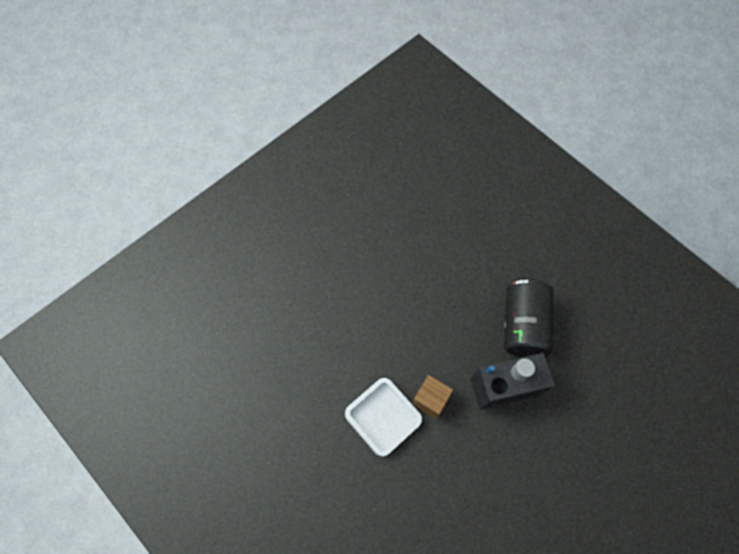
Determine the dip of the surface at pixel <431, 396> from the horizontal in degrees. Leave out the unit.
0

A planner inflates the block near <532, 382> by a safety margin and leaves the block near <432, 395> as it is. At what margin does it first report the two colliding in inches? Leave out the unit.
1.6

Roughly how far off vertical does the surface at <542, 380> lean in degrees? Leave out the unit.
90

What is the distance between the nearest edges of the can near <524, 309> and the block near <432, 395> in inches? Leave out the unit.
4.3

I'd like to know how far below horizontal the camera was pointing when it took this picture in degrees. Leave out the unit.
67

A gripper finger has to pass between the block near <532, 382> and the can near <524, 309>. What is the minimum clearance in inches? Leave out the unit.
0.4

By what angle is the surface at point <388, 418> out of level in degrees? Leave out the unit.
0

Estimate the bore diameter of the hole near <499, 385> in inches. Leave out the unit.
1.0

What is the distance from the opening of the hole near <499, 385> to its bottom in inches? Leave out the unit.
1.6

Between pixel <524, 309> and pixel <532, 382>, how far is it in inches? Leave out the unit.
4.5

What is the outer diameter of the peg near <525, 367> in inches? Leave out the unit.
1.0

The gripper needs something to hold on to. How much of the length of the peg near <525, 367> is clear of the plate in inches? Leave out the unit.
1.2

